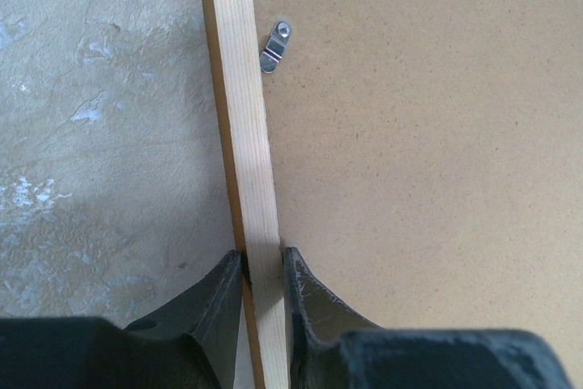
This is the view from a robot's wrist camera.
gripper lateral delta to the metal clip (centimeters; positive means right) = +0.4
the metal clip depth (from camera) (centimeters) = 14.1
